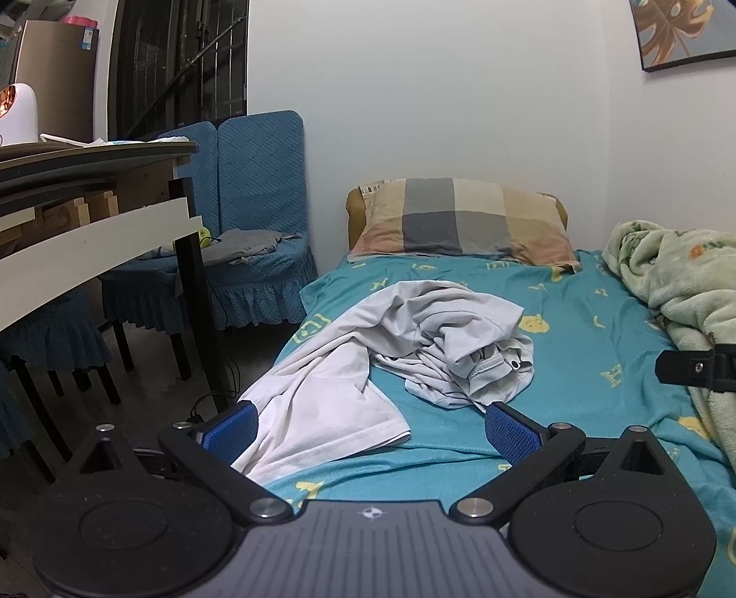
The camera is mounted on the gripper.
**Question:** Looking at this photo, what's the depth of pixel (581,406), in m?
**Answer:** ~0.423 m

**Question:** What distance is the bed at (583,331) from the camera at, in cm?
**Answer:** ~62.6 cm

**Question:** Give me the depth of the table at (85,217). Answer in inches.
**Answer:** ~20.4 in

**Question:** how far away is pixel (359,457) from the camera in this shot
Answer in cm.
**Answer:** ~36.3 cm

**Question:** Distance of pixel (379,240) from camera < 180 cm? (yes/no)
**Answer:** yes

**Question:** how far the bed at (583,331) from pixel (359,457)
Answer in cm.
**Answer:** ~53.2 cm

